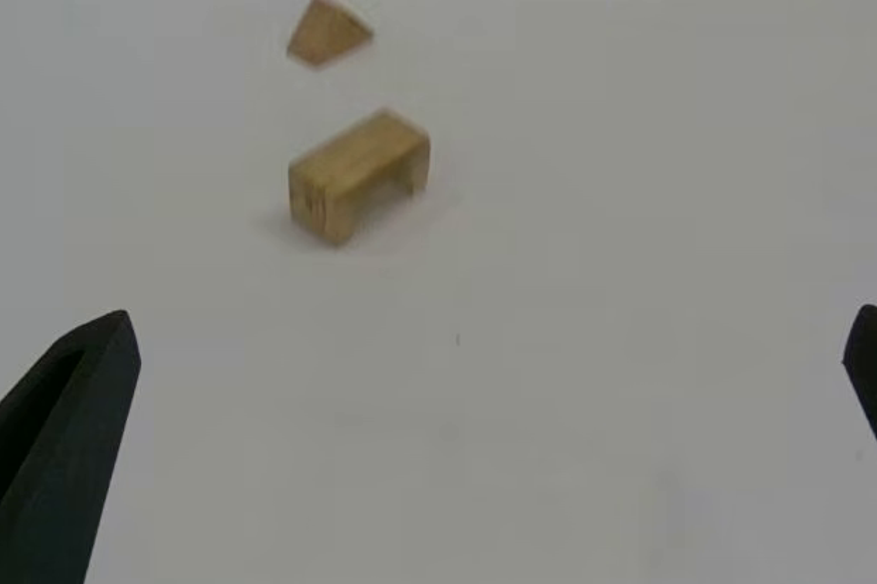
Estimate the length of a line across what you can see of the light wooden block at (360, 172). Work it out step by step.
Physical span ≈ 6.9 cm
Edge pixels: (294, 219), (422, 130)
Apparent span = sqrt((422 - 294)^2 + (219 - 130)^2) = 156 px
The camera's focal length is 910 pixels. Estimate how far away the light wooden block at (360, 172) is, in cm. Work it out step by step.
Depth = focal length * physical span / apparent span = 910 * 6.9 / 156 = 40.2 cm
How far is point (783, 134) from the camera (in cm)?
46.9
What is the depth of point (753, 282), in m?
0.399
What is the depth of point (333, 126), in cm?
45.0
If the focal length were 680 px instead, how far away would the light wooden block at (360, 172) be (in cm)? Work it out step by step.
Depth = focal length * physical span / apparent span = 680 * 6.9 / 156 = 30.1 cm
